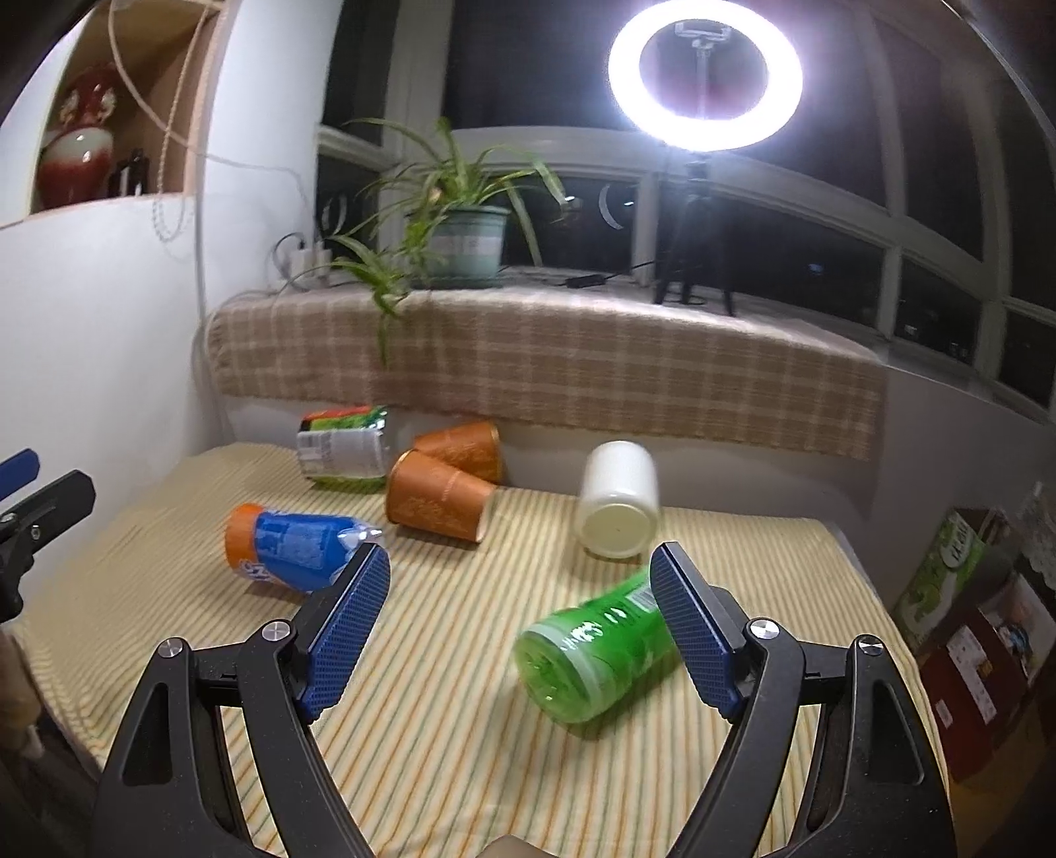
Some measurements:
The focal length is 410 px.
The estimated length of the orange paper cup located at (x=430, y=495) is nine centimetres.
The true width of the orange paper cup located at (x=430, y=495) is six centimetres.
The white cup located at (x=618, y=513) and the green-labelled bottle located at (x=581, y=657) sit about fifteen centimetres from each other.
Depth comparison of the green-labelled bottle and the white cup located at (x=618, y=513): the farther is the white cup.
